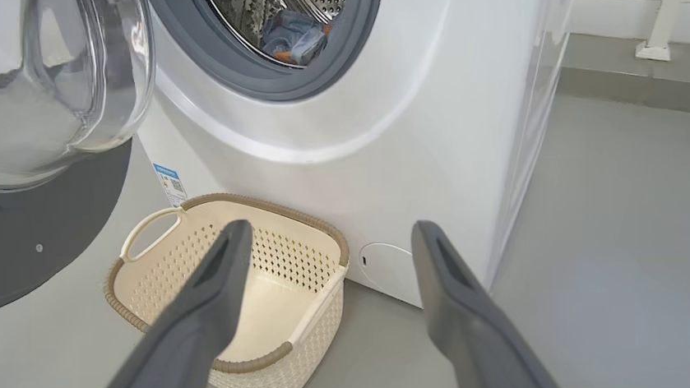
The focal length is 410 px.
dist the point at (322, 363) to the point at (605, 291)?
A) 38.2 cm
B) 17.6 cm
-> A) 38.2 cm
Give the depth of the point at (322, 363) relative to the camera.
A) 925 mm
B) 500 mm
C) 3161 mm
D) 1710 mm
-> B) 500 mm
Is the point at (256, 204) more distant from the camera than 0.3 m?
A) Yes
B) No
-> A) Yes
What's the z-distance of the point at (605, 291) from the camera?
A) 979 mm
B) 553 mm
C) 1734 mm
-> B) 553 mm
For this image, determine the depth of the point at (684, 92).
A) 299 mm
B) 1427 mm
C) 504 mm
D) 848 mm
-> D) 848 mm
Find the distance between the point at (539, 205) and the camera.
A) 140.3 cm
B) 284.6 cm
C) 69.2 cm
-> C) 69.2 cm
